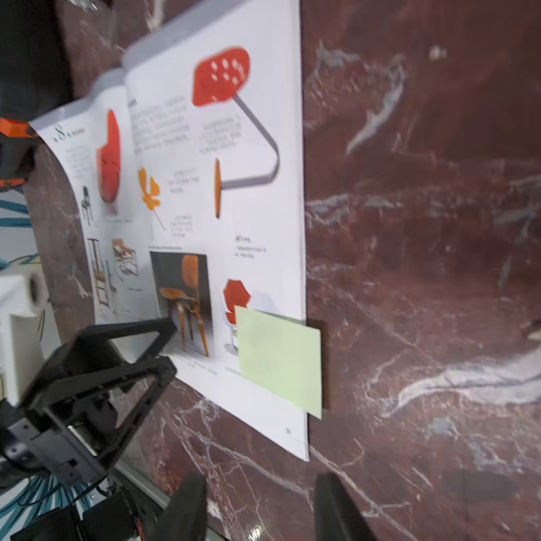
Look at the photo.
Prompt: Please say if the book is on the left or right of the tool.
Response: left

Prompt: Tell me whether the pale green sticky note is left or right of the end effector.
Response: right

Prompt: Is the gripper going to be short of the pale green sticky note even after moving 10 in in the direction it points? Answer yes or no.
Response: no

